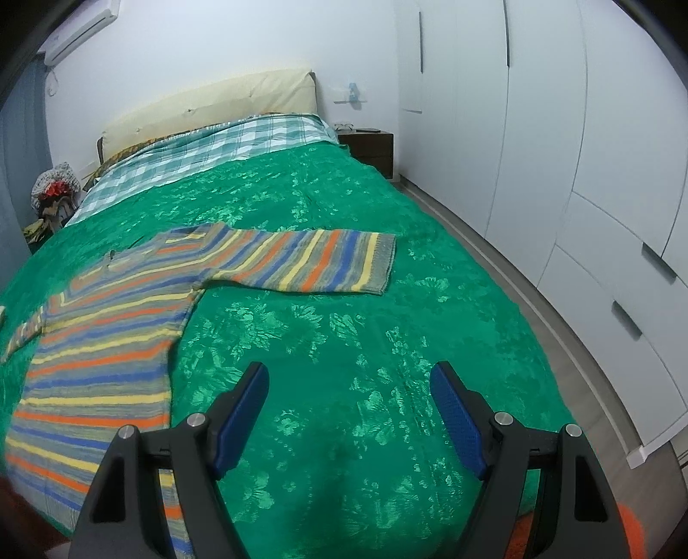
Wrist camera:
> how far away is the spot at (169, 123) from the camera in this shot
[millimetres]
1186
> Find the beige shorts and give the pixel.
Not in view
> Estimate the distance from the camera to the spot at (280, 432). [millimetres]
171
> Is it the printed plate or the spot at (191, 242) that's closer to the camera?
No printed plate in view
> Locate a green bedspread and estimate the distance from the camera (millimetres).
(351, 197), 467 mm
